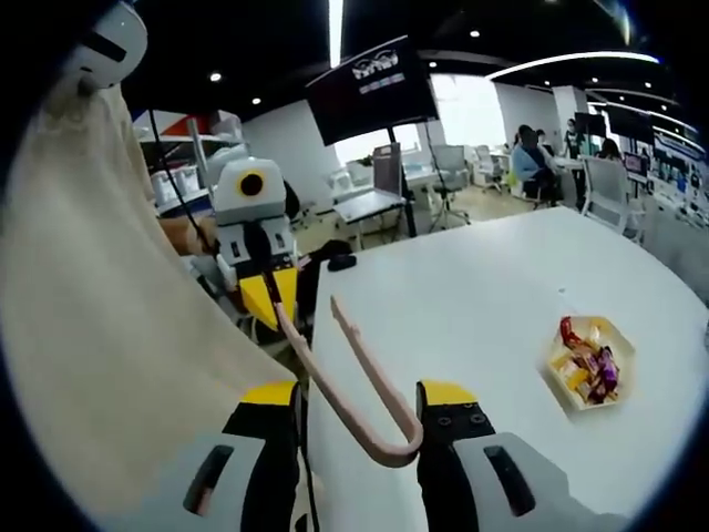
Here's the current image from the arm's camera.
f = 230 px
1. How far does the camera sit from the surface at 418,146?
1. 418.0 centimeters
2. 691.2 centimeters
1. 418.0 centimeters
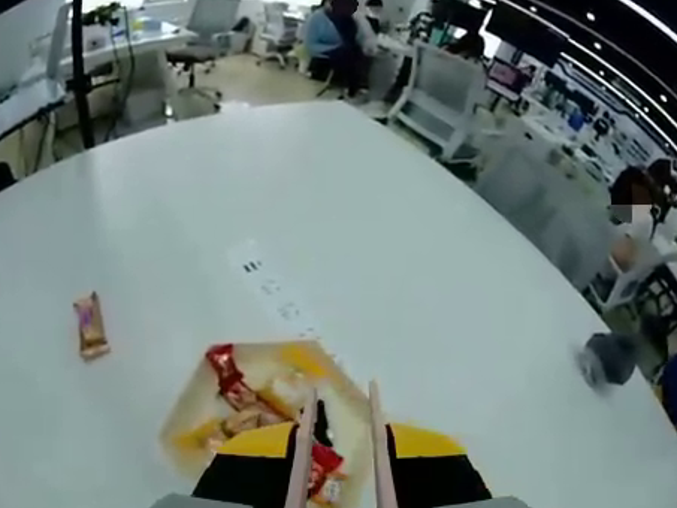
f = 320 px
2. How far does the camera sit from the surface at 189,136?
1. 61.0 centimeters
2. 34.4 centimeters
1. 61.0 centimeters
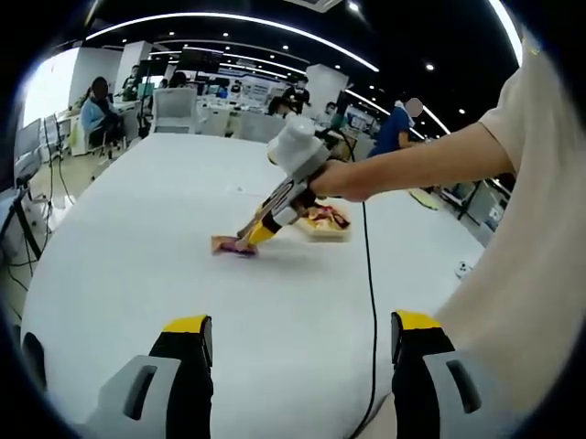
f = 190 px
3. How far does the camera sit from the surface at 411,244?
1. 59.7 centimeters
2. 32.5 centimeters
1. 59.7 centimeters
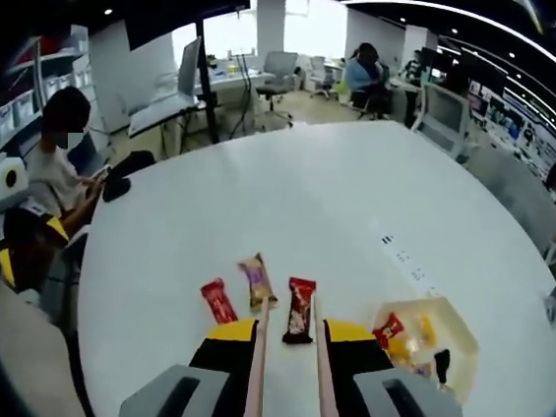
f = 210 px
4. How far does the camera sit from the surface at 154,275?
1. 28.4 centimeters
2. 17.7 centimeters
1. 28.4 centimeters
